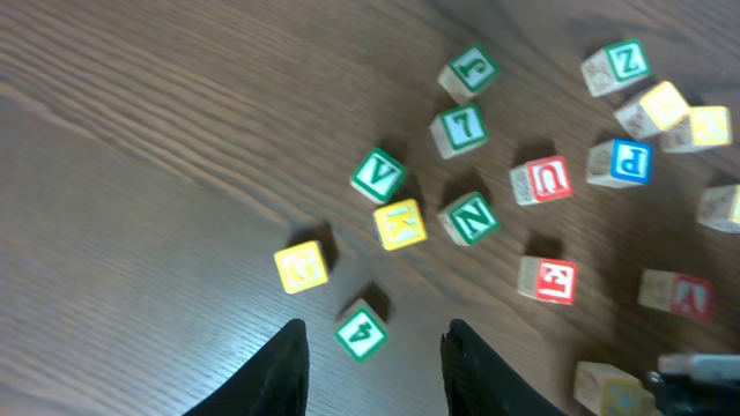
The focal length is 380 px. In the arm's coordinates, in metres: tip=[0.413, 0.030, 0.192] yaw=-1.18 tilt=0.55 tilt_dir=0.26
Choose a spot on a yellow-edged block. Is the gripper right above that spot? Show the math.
Yellow-edged block: at (302, 266)
Spot straight below the gripper: (349, 274)
Error right in the picture ~ -0.034 m
Error up in the picture ~ 0.007 m
Picture right, in the arm's axes = (cos(yaw), sin(yaw)) = (cos(-1.18), sin(-1.18)) = (0.381, -0.925)
Picture up, in the arm's axes = (-sin(yaw), cos(yaw)) = (0.925, 0.381)
Move = error right * picture right + error up * picture up = -0.034 * (0.381, -0.925) + 0.007 * (0.925, 0.381) = (-0.006, 0.034) m
New position = tip + move = (0.413, 0.030) + (-0.006, 0.034) = (0.407, 0.064) m
Length of the move = sqrt((-0.006)**2 + 0.034**2) = 0.035 m
Lined up (within 0.02 m)? 0.035 >= 0.02, so no
